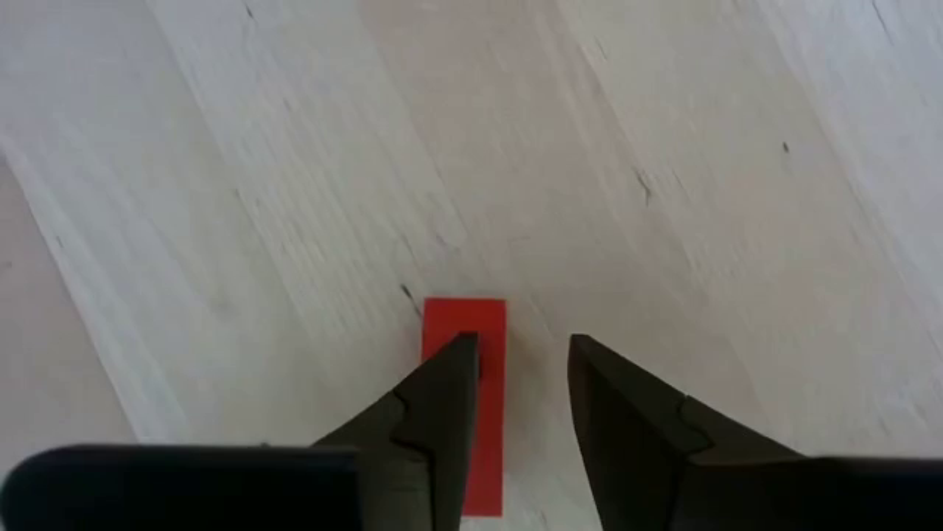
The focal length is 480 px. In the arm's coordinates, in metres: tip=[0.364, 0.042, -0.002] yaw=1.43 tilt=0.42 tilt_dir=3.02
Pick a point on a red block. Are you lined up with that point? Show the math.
Red block: pixel (453, 316)
Going straight down, the gripper lands at: (517, 350)
Error right in the picture ≈ -0.015 m
Error up in the picture ≈ 0.008 m
Picture right, in the arm's axes = (cos(yaw), sin(yaw)) = (cos(1.43), sin(1.43)) = (0.140, 0.990)
Picture up, in the arm's axes = (-sin(yaw), cos(yaw)) = (-0.990, 0.140)
Move = error right · picture right + error up · picture up = -0.015 · (0.140, 0.990) + 0.008 · (-0.990, 0.140) = (-0.010, -0.014) m
Target = tip + move = (0.364, 0.042) + (-0.010, -0.014) = (0.354, 0.028) m
Distance to move = √((-0.010)² + (-0.014)²) = 0.017 m
Lined up (within 0.02 m)? 0.017 < 0.02, so yes
